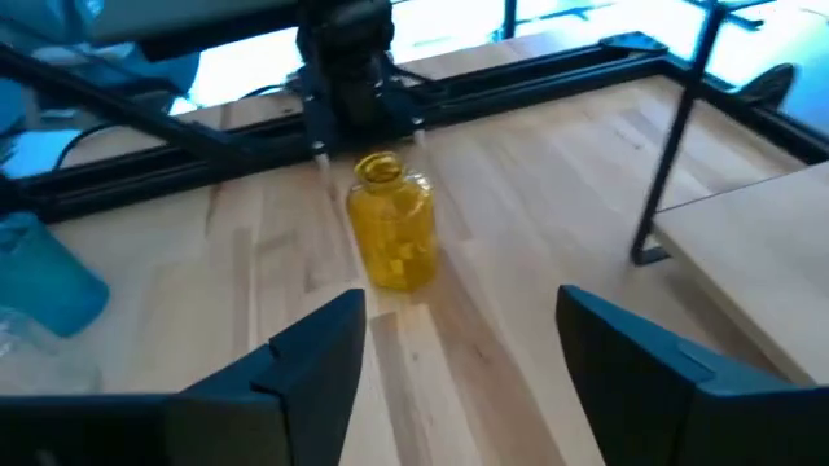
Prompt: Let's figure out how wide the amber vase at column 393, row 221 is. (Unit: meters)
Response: ~0.058 meters

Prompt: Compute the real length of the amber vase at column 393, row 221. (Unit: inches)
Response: ~4.1 inches

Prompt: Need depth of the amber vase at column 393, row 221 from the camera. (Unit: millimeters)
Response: ~279 millimeters

